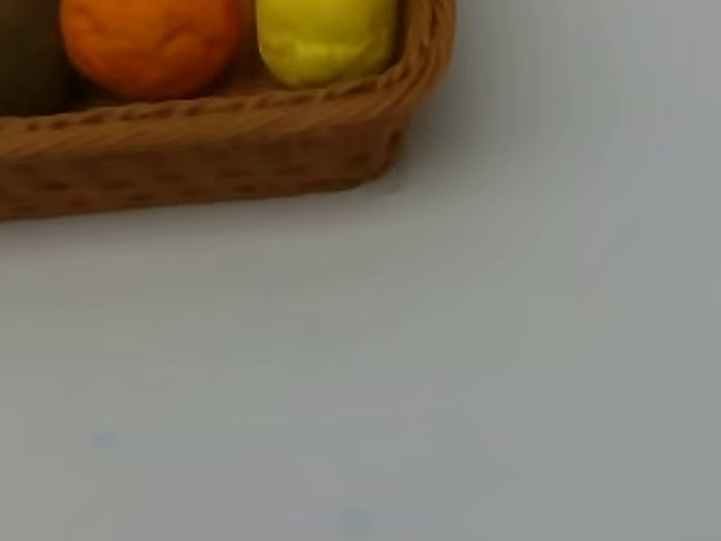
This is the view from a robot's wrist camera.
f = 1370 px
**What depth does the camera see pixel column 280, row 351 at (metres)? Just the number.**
0.507

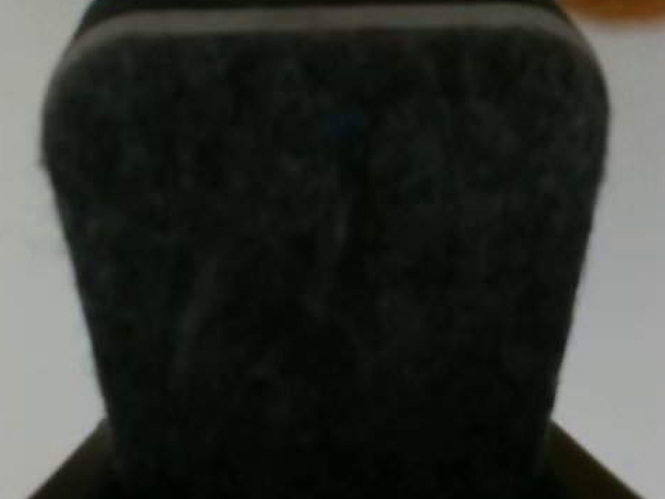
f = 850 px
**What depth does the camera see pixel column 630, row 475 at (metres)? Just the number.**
0.099

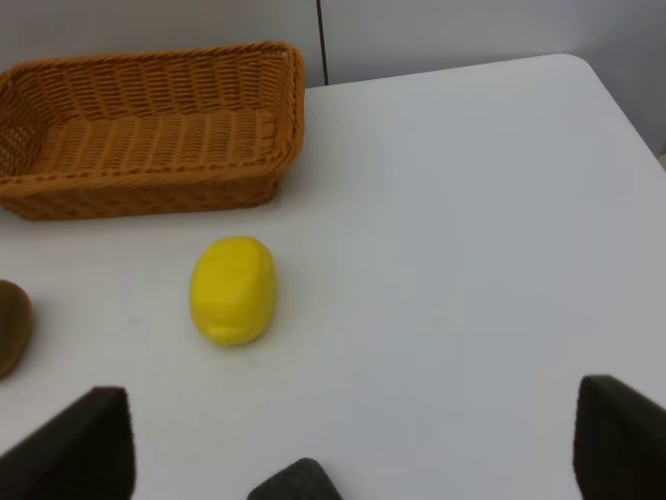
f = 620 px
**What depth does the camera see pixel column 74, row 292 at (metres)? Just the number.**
0.504

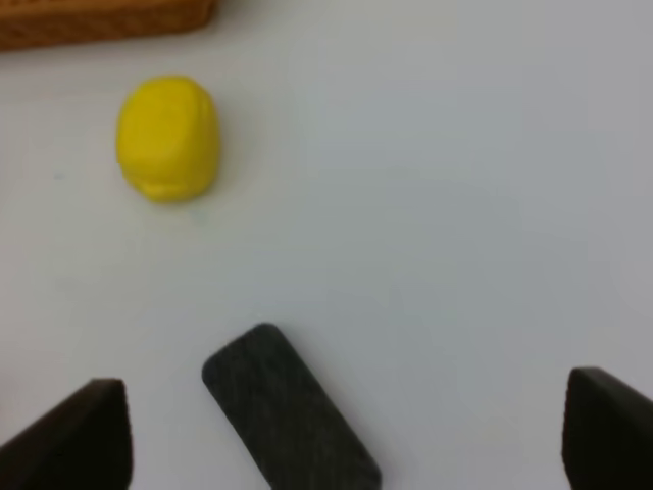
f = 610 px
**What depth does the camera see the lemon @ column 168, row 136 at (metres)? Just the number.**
0.350

